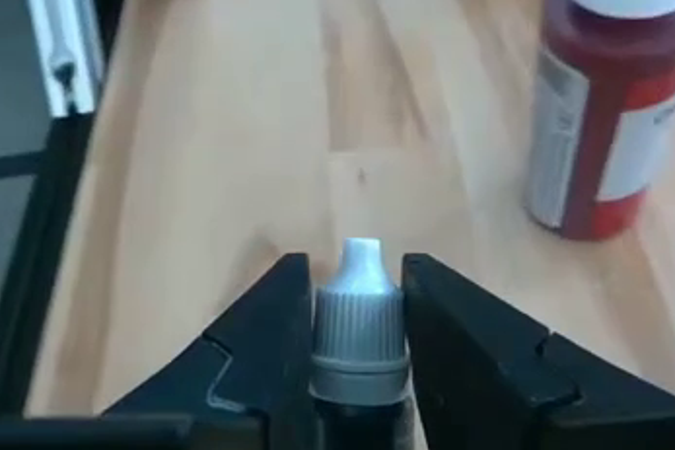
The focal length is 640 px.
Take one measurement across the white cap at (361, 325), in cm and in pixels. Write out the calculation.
True span ≈ 2.8 cm
Opposite edges: (357, 404), (367, 237)
Apparent span = √((367 - 357)² + (404 - 237)²) = 167 px
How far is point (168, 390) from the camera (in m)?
0.062
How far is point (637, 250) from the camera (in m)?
0.182
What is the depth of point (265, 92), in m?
0.253
